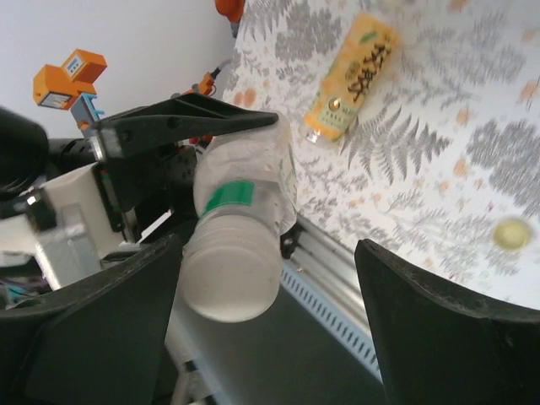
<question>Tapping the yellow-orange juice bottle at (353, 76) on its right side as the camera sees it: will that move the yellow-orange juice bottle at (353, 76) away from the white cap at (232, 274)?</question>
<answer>no</answer>
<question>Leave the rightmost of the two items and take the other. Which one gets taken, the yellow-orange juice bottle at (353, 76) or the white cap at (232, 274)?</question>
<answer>the white cap</answer>
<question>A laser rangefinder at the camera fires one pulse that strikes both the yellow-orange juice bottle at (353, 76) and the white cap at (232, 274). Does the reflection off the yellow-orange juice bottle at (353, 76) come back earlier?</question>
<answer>no</answer>
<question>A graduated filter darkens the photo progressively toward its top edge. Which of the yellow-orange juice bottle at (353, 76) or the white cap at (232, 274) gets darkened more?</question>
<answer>the yellow-orange juice bottle</answer>
